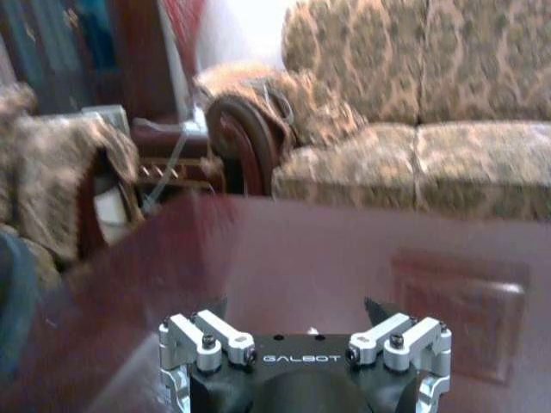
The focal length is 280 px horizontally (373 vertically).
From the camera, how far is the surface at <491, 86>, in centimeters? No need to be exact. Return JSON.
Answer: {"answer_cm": 122}
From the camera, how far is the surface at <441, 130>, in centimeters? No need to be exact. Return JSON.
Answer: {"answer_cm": 121}
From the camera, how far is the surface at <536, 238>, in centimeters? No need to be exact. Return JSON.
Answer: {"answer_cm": 46}
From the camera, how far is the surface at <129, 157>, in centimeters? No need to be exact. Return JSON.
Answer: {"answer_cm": 107}
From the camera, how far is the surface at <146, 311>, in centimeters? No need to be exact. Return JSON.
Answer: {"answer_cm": 42}
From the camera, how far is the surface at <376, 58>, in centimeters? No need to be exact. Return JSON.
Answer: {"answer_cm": 140}
